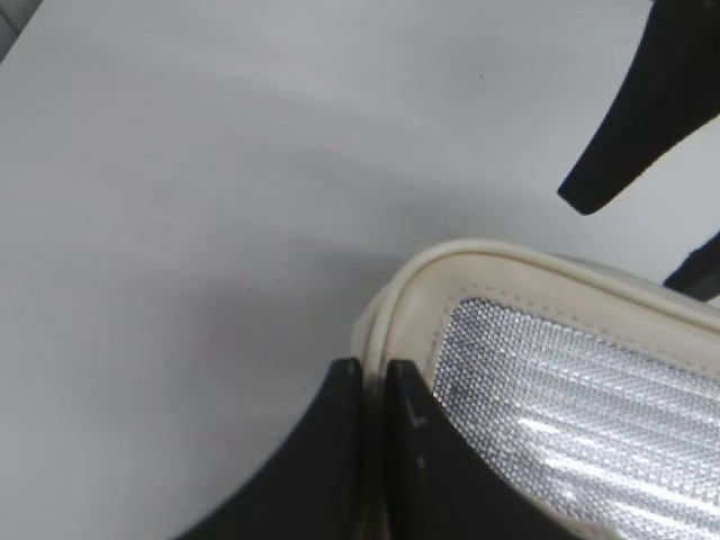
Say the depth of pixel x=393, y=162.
30.3 centimeters
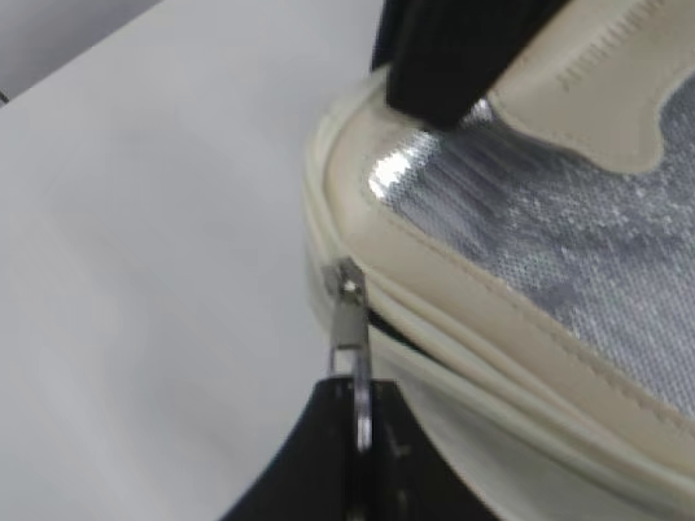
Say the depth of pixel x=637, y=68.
15.5 centimeters
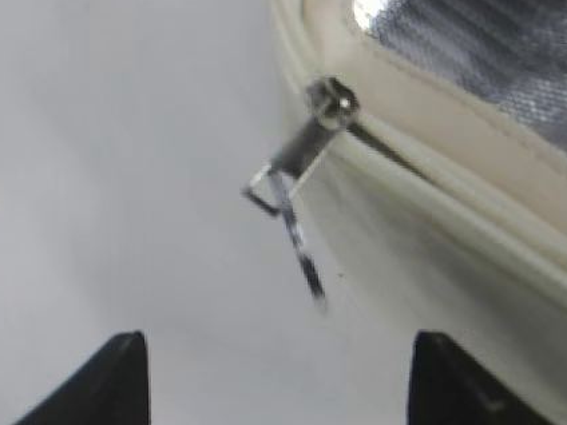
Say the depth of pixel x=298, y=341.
25.3 centimeters
